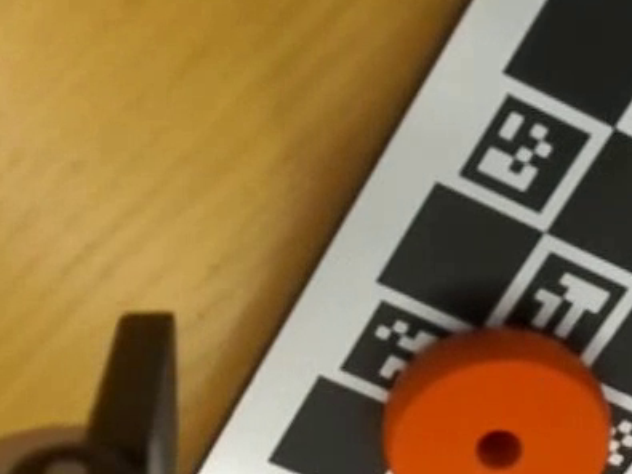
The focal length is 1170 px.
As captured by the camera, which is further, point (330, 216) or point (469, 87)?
point (330, 216)

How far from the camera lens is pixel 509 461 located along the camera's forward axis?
19.6cm

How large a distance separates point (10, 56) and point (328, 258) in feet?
0.20

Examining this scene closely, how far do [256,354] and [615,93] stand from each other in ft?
0.24

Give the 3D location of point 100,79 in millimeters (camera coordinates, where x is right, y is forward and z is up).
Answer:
(-35, 187, 25)

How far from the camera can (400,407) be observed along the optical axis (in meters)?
0.19

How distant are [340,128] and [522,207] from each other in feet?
0.10

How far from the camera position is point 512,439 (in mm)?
197

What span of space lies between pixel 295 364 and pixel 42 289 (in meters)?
0.05

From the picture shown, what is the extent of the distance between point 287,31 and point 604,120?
0.05 meters

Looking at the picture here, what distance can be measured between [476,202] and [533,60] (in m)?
0.02

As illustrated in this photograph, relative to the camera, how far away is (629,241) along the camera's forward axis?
189 mm

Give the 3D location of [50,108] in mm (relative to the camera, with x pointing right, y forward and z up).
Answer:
(-43, 190, 21)

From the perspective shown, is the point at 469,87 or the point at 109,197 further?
the point at 109,197

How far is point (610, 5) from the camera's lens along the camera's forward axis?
0.563 feet

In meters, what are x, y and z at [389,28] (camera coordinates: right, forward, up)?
(0.011, 0.182, 0.033)

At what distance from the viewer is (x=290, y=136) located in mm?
192

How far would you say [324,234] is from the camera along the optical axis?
0.20m

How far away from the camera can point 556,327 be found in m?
0.20

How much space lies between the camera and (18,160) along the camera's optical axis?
0.20 metres
